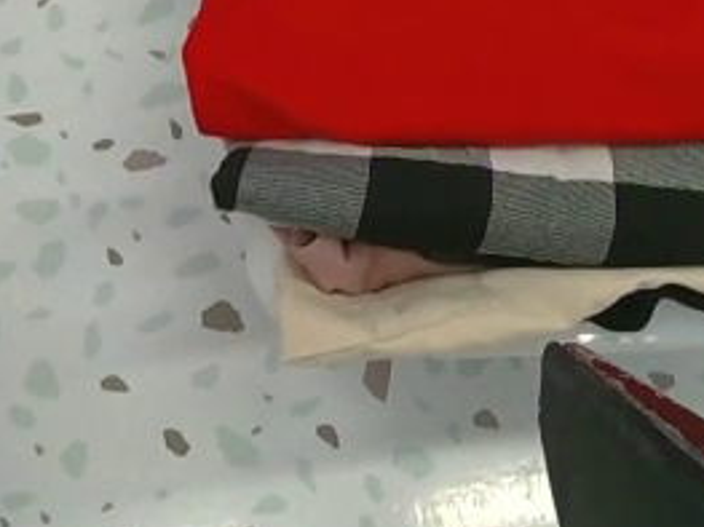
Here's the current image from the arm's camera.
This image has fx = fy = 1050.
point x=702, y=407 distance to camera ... 46.0 centimeters
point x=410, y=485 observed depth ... 44.8 centimeters
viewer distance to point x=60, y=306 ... 47.3 centimeters
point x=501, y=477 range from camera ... 44.9 centimeters
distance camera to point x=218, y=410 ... 45.8 centimeters
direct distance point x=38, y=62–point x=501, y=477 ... 30.1 centimeters
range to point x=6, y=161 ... 49.8 centimeters
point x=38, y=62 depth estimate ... 51.7 centimeters
